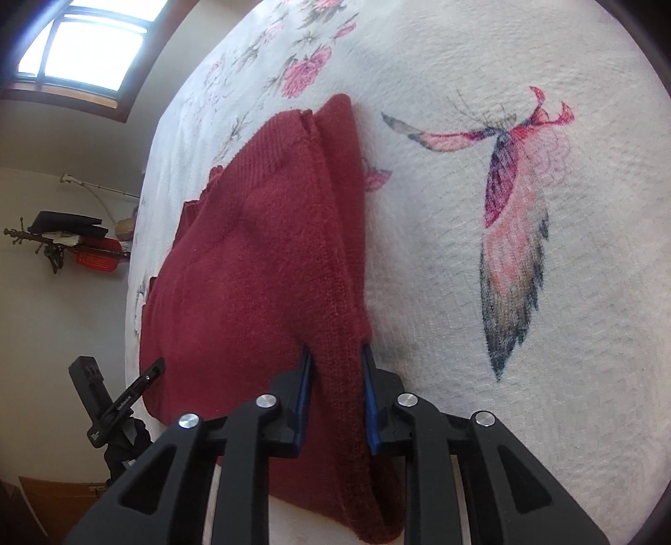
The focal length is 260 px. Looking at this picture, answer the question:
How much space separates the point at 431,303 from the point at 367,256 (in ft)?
0.137

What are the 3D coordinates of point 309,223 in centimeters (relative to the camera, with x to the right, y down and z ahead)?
(-1.3, -3.0, 12.3)

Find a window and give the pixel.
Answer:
(84, 47)

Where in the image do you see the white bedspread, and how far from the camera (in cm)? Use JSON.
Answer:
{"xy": [525, 335], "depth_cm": 7.0}

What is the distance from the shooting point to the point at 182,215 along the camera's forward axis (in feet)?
1.110

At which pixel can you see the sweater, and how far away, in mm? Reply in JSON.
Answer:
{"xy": [252, 273], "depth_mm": 162}

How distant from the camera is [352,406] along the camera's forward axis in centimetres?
9.8

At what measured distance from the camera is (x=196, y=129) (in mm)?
482

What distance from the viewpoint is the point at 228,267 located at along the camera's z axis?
18.7 centimetres

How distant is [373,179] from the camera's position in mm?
128

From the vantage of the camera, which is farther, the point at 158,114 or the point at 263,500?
the point at 158,114

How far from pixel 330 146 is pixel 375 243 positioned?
2.59 inches

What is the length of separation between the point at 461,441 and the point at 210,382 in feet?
0.632

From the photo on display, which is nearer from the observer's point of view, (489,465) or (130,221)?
(489,465)

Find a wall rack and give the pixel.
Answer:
[71, 243]

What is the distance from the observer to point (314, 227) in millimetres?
120

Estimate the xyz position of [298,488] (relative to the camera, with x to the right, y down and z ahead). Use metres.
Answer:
(-0.023, 0.123, 0.118)

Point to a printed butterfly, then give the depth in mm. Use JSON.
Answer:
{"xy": [508, 217], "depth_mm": 78}

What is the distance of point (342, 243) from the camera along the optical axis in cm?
12.0

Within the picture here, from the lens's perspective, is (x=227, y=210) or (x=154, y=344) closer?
(x=227, y=210)

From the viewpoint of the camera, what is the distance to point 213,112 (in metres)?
0.422

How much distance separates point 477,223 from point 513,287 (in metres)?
0.029
